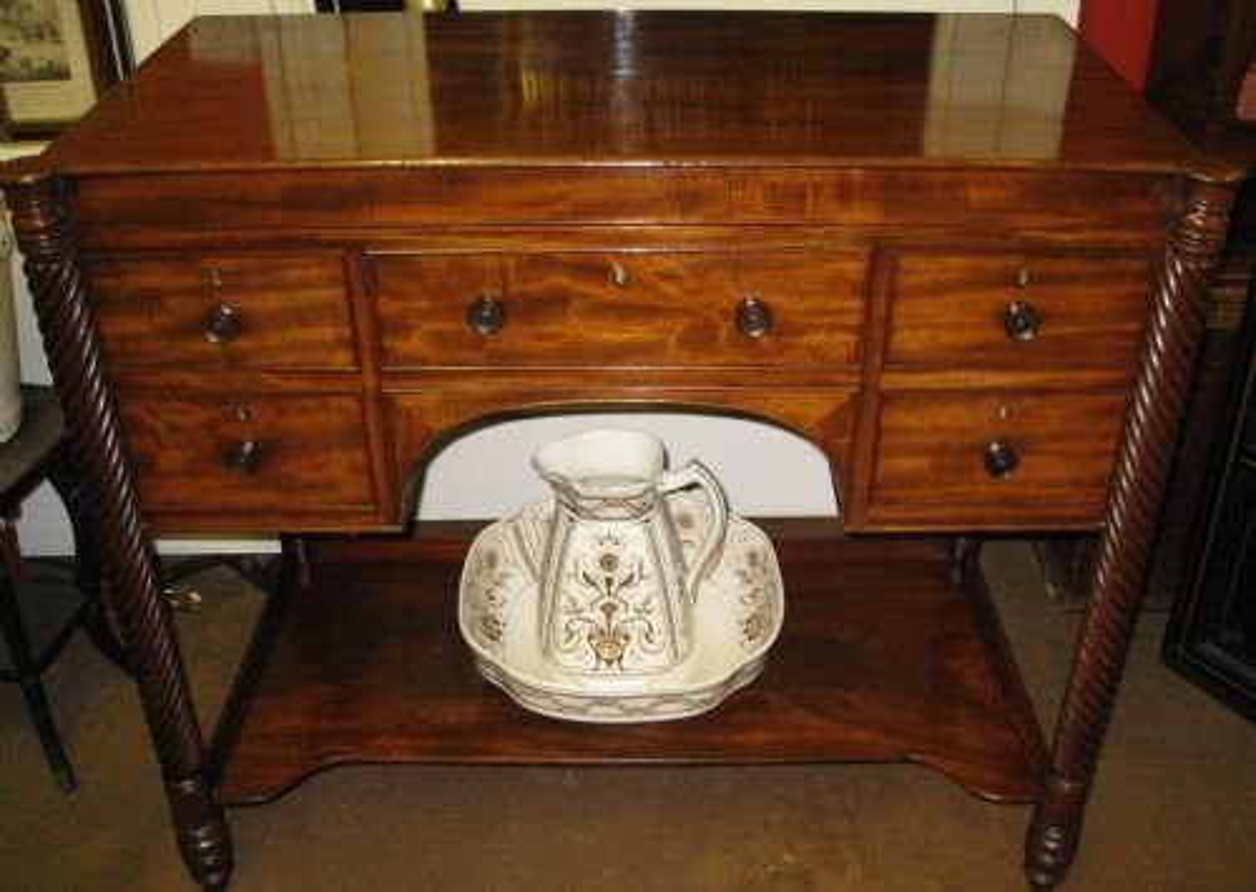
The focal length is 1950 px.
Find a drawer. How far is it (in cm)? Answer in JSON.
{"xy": [621, 307], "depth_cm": 186.0}
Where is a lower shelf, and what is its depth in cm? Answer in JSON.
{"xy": [807, 704], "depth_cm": 223.6}
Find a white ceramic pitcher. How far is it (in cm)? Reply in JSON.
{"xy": [621, 556], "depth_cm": 214.2}
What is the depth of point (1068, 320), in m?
1.864
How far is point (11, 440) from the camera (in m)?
2.229
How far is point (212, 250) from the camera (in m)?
1.830
